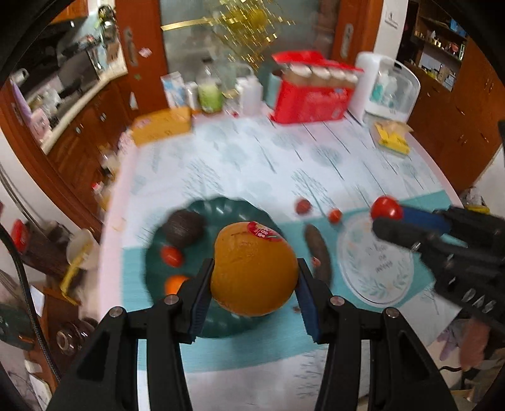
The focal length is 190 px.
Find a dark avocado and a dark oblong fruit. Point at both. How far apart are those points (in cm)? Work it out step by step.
Dark avocado: at (183, 226), depth ≈ 28.0 cm
Dark oblong fruit: at (318, 249), depth ≈ 29.6 cm
Gap across the image ≈ 21.5 cm
Depth gap = 29.6 − 28.0 = 1.6 cm
Straight-line distance = √(gap across the image² + depth gap²) = √(21.5² + 1.6²) = 21.6 cm
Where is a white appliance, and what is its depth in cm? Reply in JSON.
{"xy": [388, 87], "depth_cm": 47.4}
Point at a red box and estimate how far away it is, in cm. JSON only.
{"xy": [311, 98], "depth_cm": 44.7}
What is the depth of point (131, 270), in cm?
29.1
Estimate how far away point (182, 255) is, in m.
0.300
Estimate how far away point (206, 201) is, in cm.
34.3
